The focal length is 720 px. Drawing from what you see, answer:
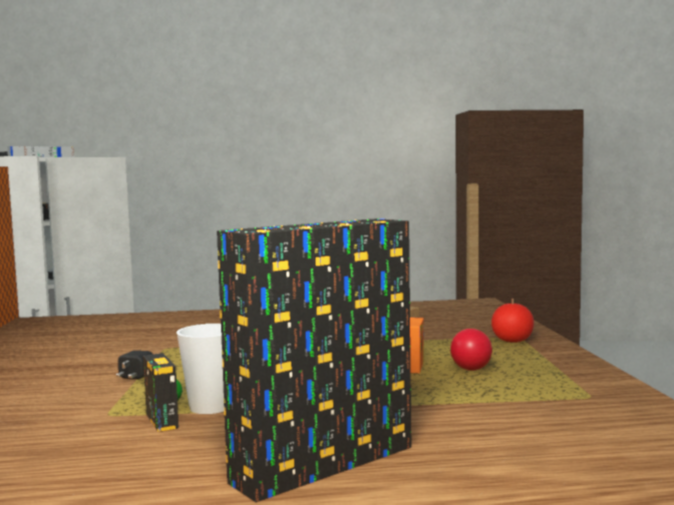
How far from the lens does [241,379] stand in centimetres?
70.6

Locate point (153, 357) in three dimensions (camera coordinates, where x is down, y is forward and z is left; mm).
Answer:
(138, 951, 240)

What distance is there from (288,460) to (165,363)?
266 mm

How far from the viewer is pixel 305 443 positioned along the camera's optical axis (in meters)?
0.736

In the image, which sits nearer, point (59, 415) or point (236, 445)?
point (236, 445)

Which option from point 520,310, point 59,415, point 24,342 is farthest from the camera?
point 24,342

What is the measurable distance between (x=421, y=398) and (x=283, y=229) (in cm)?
41.6

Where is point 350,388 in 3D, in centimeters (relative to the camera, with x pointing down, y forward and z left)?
(14.6, 76.7, -1.5)

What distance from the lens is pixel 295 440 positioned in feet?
2.388

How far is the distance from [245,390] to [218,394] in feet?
0.923

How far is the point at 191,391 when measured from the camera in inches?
38.21

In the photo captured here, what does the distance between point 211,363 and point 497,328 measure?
572 millimetres

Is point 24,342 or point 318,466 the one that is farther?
point 24,342

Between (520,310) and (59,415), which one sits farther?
(520,310)

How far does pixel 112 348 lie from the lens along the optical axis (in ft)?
4.437

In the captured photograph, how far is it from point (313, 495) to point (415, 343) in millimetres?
447

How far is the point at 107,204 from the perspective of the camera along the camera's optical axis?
2.541m

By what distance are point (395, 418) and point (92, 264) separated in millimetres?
1949

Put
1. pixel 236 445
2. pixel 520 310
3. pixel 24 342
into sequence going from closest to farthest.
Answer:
1. pixel 236 445
2. pixel 520 310
3. pixel 24 342

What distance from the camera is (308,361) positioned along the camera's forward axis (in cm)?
73.0

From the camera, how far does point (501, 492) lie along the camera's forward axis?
710 mm

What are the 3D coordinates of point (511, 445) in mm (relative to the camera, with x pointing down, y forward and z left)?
(225, 830, -203)

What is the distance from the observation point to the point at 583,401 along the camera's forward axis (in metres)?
0.977
